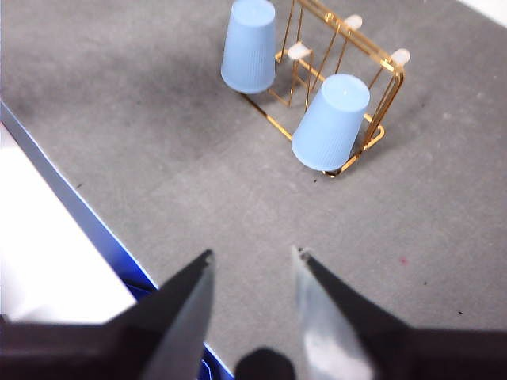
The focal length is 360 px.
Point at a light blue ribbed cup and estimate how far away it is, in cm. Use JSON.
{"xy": [247, 70], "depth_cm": 48.9}
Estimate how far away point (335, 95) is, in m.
0.40
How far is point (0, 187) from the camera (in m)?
0.48
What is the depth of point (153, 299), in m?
0.09
